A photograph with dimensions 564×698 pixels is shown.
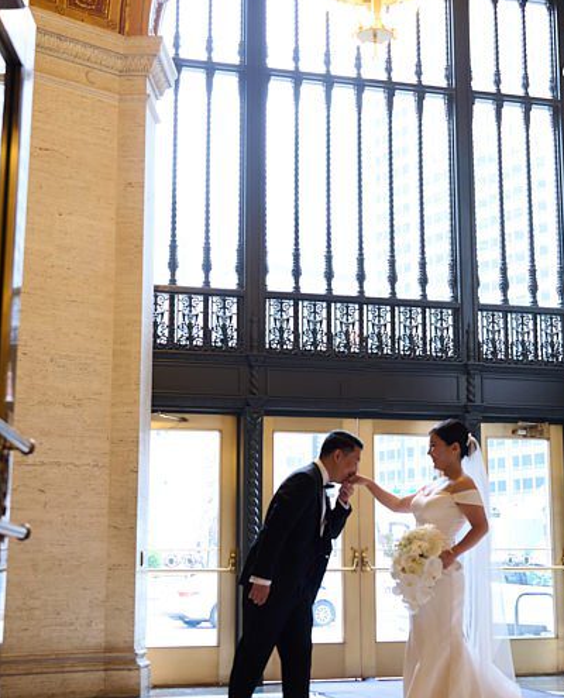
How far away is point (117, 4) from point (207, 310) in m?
3.80

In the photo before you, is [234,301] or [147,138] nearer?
[147,138]

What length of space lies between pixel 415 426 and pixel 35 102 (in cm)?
604

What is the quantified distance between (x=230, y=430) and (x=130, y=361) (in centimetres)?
316

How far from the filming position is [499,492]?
15306mm

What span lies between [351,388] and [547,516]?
8.84 feet

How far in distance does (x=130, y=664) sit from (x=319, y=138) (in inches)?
265

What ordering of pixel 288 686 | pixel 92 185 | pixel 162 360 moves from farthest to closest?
pixel 162 360 → pixel 92 185 → pixel 288 686

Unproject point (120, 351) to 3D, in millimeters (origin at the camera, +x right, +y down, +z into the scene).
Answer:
(-1348, 18, 11503)

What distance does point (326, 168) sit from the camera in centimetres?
1536

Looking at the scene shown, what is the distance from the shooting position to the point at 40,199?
11274mm

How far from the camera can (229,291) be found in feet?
48.0

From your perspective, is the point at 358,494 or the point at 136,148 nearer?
the point at 136,148

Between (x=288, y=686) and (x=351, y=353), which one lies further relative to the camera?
(x=351, y=353)

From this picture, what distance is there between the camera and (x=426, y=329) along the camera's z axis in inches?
597

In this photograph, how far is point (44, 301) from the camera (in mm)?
11189

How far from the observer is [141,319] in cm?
1162

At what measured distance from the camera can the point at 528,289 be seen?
15.6 meters

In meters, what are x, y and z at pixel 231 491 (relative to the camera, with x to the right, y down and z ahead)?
(-0.52, 1.49, 14.33)

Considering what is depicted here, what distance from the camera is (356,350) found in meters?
14.9

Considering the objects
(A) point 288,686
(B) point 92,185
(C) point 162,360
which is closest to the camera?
(A) point 288,686

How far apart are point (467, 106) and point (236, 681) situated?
9.87m

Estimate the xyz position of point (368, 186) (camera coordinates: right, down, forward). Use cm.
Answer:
(100, -187, 1545)
